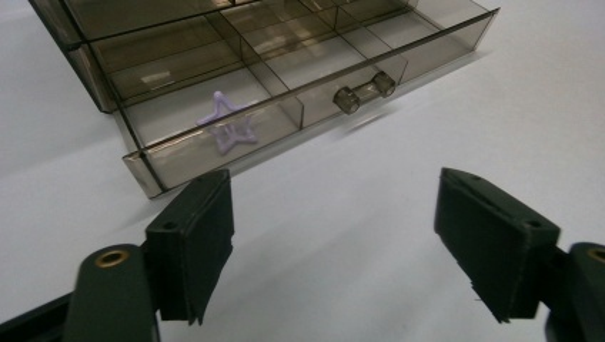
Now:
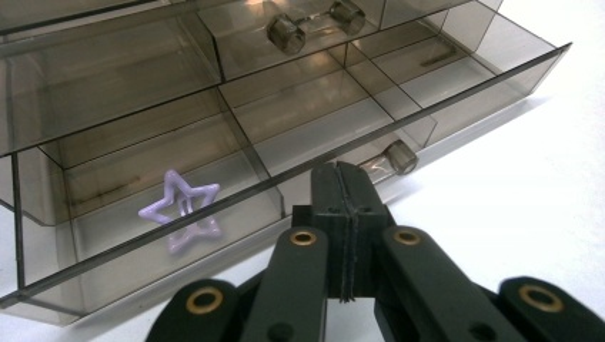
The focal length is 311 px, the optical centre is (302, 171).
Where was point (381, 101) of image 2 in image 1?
[351, 40]
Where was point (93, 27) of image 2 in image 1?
out of view
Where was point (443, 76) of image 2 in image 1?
[392, 24]
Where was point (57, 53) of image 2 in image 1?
out of view
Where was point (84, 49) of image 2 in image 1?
out of view
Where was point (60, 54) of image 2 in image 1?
out of view
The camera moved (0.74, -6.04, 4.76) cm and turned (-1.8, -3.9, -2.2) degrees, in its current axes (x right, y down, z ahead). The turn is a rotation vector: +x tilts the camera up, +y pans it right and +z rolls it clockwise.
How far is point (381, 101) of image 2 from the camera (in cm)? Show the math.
Same point in image 1: (351, 40)
Lens distortion: small
With the camera's turn undone = (351, 40) rotated by (1.8, 3.9, 2.2) degrees = (379, 29)
Disparity in y = 29 - 101 = -72 px
Pixels from centre = 29 - 171 = -142 px
Depth = (focal length · move down - pixels from centre · move ahead) / disparity = (311 · (-6.04) - (-142) · 4.76) / (-72) = (-1878.44 - (-675.92)) / (-72) = -1202.52 / (-72) = 16.7 cm
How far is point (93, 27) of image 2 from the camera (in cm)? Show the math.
Same point in image 1: out of view, so can't triangulate
Estimated depth ≈ 8.1 cm
